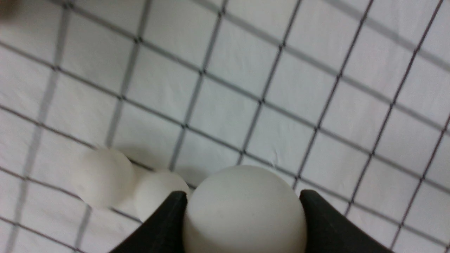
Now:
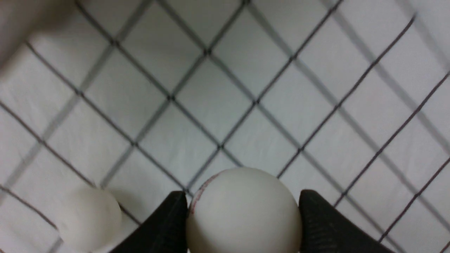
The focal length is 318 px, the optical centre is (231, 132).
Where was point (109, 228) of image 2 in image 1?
[124, 177]
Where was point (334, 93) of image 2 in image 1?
out of view
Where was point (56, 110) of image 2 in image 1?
[41, 90]
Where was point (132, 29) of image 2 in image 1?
out of view
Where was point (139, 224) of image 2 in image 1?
[155, 171]
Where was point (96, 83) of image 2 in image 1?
[66, 52]
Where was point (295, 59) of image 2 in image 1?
out of view
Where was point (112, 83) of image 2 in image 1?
[79, 47]
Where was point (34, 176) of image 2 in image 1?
[46, 158]
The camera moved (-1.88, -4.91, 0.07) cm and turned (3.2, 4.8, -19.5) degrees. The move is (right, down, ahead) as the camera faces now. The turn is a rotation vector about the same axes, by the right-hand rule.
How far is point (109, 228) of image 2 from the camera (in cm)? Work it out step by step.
Same point in image 1: (124, 177)
Lens distortion: small
Without the rotation = (124, 177) rotated by (-3.2, -4.8, 19.5) degrees = (81, 152)
Shift in y = 152 − 228 = -76 px
Pixels from centre = 152 − 132 = 20 px
Depth = (focal length × move down − pixels from centre × move ahead) ÷ shift = (318 × (-4.91) − 20 × 0.07) ÷ (-76) = (-1561.38 − 1.4) ÷ (-76) = -1562.78 ÷ (-76) = 20.6 cm
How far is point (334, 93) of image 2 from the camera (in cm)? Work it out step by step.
Same point in image 1: out of view, so can't triangulate
Estimated depth ≈ 23.4 cm
